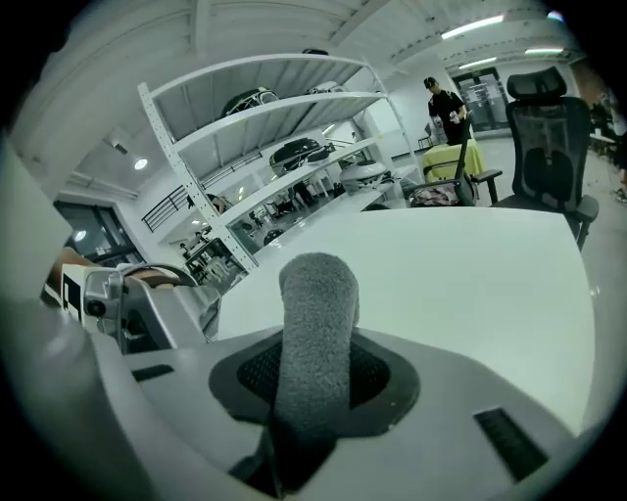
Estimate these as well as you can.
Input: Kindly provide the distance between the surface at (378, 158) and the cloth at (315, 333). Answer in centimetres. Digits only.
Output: 225.7
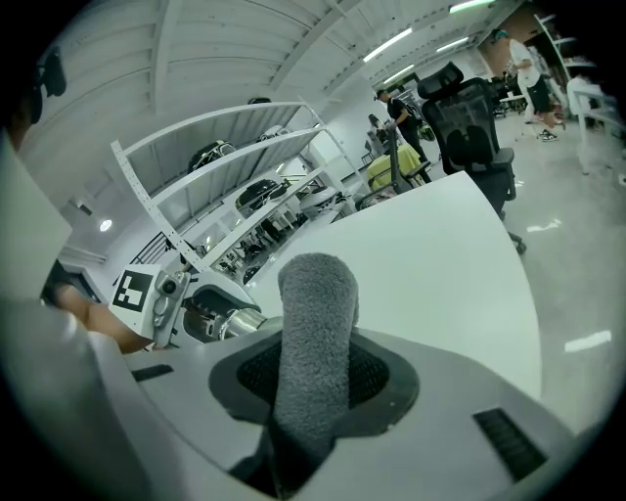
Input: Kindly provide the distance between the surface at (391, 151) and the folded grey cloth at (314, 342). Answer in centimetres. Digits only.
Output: 117.3
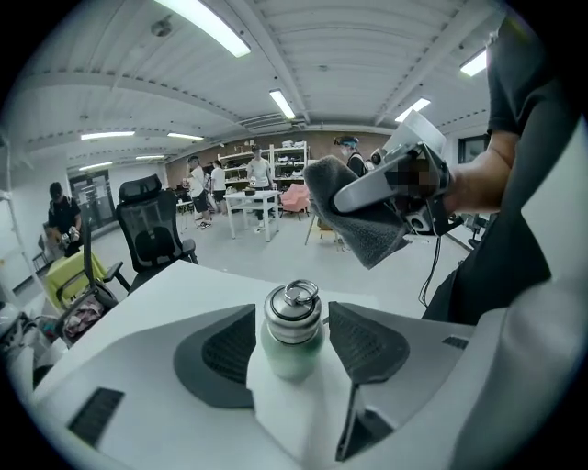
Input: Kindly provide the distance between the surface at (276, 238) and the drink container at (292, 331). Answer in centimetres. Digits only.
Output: 236.5
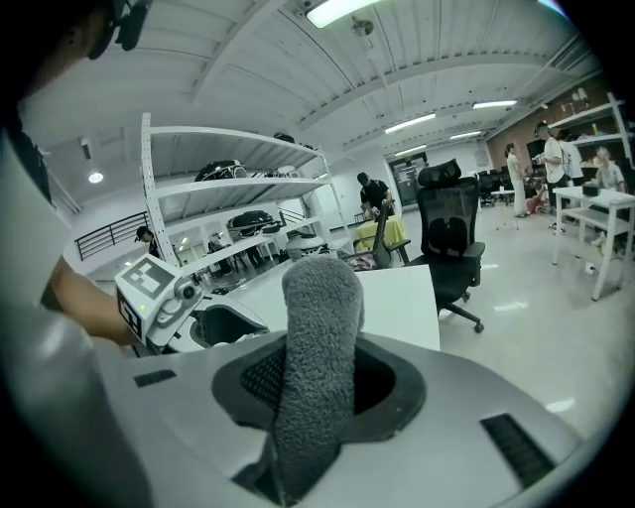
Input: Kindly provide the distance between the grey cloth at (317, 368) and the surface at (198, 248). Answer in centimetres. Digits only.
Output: 716.2
